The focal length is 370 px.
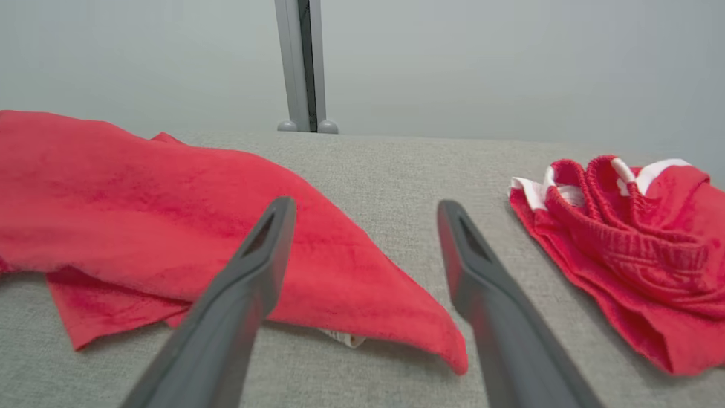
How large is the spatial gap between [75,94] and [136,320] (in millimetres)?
717

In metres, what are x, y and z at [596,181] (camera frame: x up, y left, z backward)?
(0.015, -0.158, -0.237)

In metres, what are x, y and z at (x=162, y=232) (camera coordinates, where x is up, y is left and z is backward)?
(-0.017, 0.116, -0.210)

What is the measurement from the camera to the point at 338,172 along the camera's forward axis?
31.1cm

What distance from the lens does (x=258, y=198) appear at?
0.218 m

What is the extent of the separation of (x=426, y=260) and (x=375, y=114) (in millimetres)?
484

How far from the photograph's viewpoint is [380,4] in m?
0.556

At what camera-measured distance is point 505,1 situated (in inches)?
21.10

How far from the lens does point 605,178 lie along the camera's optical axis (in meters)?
0.239

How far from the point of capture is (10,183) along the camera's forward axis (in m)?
0.227

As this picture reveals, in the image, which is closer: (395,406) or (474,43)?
(395,406)

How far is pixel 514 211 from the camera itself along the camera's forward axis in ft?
0.872

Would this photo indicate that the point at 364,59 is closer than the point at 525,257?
No

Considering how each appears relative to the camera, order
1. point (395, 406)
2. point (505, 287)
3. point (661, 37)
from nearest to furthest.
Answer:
point (505, 287), point (395, 406), point (661, 37)

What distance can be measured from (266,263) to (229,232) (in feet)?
0.460

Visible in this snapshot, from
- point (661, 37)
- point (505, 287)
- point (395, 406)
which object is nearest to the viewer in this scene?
point (505, 287)

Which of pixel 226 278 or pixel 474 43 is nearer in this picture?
pixel 226 278

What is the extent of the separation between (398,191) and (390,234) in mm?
53

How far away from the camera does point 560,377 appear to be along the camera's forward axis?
5.9 cm

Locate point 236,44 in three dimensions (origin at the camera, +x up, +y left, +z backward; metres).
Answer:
(0.273, 0.215, -0.605)

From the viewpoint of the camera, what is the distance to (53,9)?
59.0 centimetres

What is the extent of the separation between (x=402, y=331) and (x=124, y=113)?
2.475 feet

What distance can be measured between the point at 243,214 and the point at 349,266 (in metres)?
0.075
